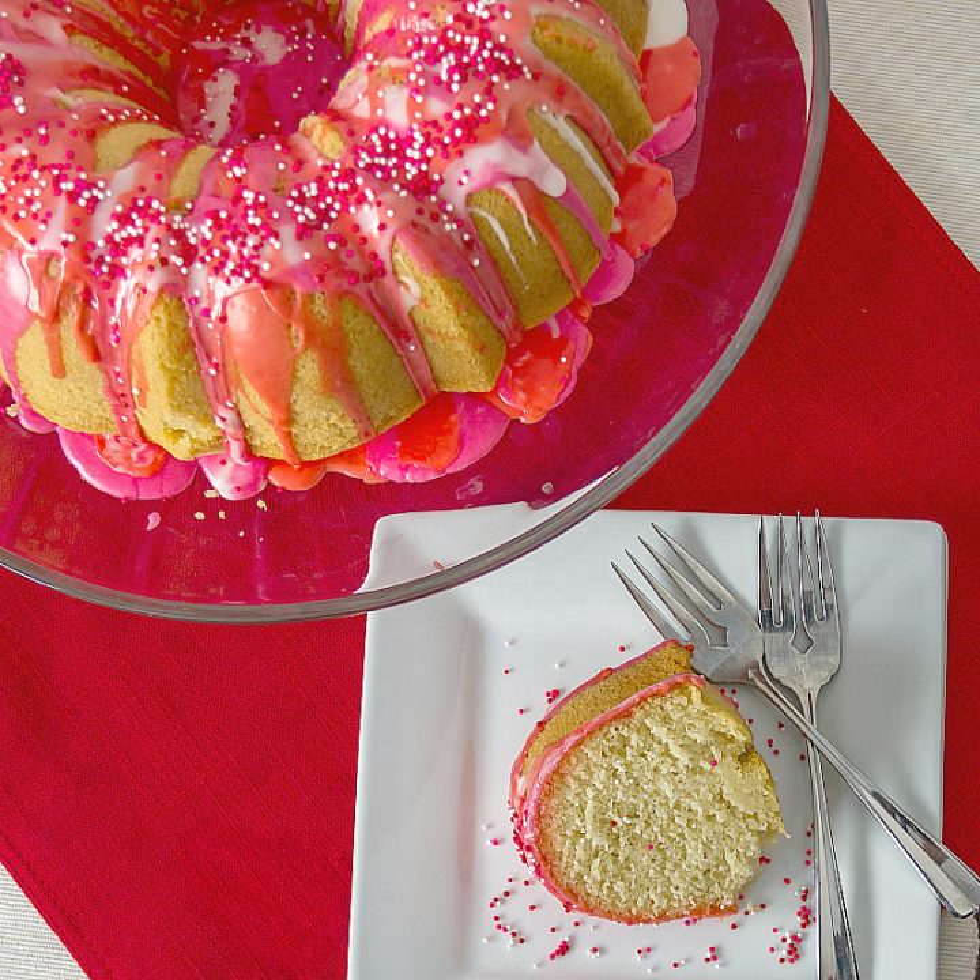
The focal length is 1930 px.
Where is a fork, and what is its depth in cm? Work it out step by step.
Position in the image: (807, 692)
Endpoints: (783, 524), (840, 977)
Size in pixels = √((840 - 783)² + (977 - 524)²) = 457 px
Real size ≈ 15.5 cm
Depth = focal length × real size / size in pixels = 1930 × 15.5 / 457 = 65.5 cm
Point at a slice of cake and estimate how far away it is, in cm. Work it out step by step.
Position in the image: (644, 796)
Endpoints: (622, 666), (666, 919)
Size in pixels = √((666 - 622)² + (919 - 666)²) = 257 px
Real size ≈ 8.8 cm
Depth = focal length × real size / size in pixels = 1930 × 8.8 / 257 = 66.1 cm
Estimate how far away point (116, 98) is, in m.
0.579
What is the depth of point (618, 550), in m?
0.669
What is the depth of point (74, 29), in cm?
58.2
